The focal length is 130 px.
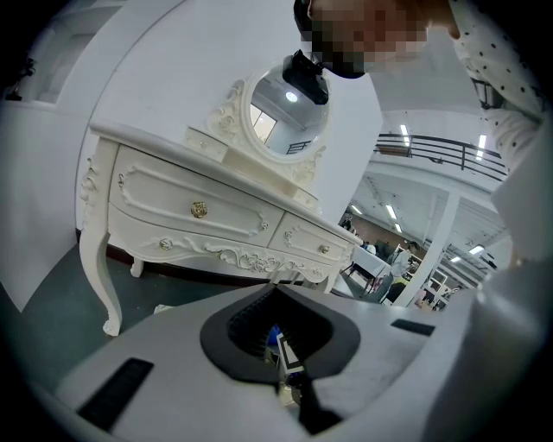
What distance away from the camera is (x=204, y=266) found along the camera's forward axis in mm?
753

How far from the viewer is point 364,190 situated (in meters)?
4.193

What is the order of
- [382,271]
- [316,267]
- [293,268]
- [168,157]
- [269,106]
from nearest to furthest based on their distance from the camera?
[168,157] < [293,268] < [316,267] < [269,106] < [382,271]

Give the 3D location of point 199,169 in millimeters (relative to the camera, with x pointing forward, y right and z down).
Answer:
(198, -130, -88)

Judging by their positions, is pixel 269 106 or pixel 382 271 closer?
pixel 269 106

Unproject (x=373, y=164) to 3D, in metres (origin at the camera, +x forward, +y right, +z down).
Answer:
(2.692, 2.470, -1.425)

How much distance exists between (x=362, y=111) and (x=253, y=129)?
100.0 cm

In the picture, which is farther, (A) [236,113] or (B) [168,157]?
(A) [236,113]

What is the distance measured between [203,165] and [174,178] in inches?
2.24

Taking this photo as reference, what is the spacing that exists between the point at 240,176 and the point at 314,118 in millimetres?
769

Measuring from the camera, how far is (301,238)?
398 millimetres

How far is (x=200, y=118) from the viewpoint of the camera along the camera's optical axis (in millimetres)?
438

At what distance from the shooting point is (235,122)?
49.0 cm

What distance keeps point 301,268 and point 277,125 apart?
711mm

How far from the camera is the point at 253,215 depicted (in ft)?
0.994

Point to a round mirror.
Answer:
[285, 111]

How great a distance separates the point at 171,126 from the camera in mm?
401

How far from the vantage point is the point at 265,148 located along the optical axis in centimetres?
59.2
